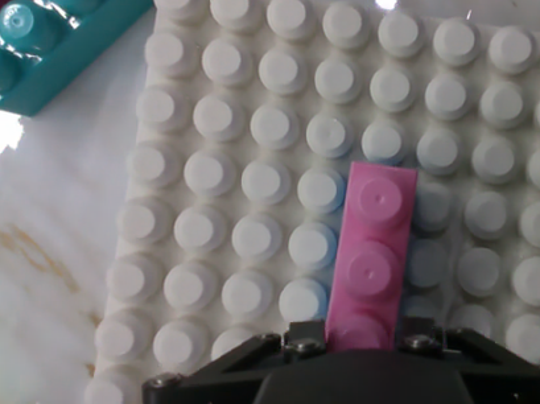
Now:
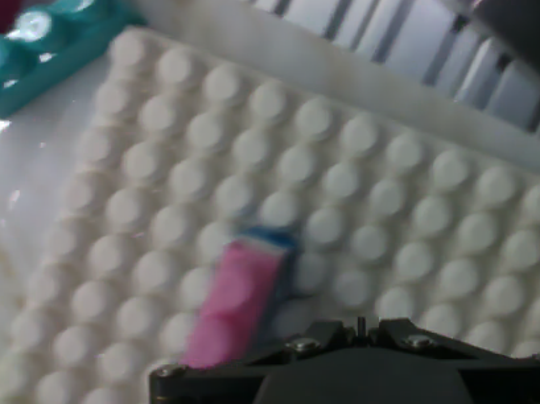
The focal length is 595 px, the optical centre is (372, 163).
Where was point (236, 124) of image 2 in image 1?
[309, 58]
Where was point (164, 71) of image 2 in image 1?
[217, 12]
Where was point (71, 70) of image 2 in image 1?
[109, 40]
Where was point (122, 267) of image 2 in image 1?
[214, 241]
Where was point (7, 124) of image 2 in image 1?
[36, 121]
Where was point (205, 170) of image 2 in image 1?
[287, 113]
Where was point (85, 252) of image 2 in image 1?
[167, 233]
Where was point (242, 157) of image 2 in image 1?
[325, 92]
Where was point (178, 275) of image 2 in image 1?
[283, 237]
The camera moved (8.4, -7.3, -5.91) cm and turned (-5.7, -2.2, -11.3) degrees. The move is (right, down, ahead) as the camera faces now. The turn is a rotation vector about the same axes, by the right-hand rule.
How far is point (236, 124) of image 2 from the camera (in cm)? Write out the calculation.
In image 1: (309, 58)
Lens distortion: small
With the camera's turn undone = (309, 58) rotated by (5.7, 2.2, 11.3) degrees = (359, -12)
Shift in y = -12 - 124 = -136 px
Pixels from centre = -12 - 163 = -175 px
Depth = (focal length × move down - pixels from centre × move ahead) / shift = (595 × (-7.3) - (-175) × (-5.91)) / (-136) = (-4343.5 - 1034.25) / (-136) = -5377.75 / (-136) = 39.5 cm
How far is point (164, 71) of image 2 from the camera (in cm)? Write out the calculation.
In image 1: (217, 12)
Lens distortion: small
With the camera's turn undone = (217, 12) rotated by (5.7, 2.2, 11.3) degrees = (275, -77)
Shift in y = -77 - 71 = -148 px
Pixels from centre = -77 - 163 = -240 px
Depth = (focal length × move down - pixels from centre × move ahead) / shift = (595 × (-7.3) - (-240) × (-5.91)) / (-148) = (-4343.5 - 1418.4) / (-148) = -5761.9 / (-148) = 38.9 cm
